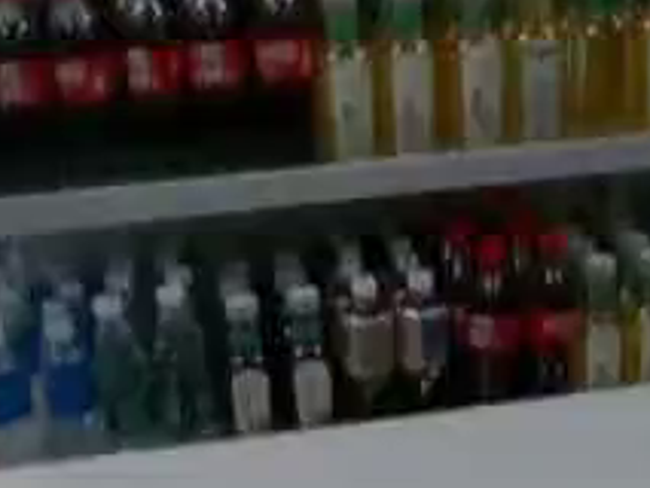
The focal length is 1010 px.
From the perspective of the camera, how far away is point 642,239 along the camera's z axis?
128.2 centimetres

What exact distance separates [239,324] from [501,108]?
0.388 meters

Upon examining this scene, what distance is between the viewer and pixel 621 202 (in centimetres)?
137.4

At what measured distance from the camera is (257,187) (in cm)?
111.3

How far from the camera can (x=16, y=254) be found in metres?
1.383

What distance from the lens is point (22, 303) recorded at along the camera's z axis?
1254 millimetres

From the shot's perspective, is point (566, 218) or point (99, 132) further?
point (566, 218)

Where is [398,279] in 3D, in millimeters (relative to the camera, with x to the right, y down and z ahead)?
(89, 45, 1223)

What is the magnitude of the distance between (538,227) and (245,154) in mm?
375

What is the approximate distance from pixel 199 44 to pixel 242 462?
0.804 meters

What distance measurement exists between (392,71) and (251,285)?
32.3 centimetres

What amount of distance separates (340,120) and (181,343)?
12.21 inches

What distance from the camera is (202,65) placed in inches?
43.67

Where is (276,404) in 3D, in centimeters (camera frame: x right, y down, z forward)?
(-6.0, 19.8, 122.5)

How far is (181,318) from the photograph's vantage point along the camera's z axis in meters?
1.156

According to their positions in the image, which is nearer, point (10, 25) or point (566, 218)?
point (10, 25)

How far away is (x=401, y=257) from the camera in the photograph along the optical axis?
1265 millimetres

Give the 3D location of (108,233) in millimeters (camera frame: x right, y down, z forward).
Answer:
(-286, -11, 1346)

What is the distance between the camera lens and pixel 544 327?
120.7cm

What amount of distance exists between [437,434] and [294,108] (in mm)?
816

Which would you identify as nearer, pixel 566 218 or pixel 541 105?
pixel 541 105
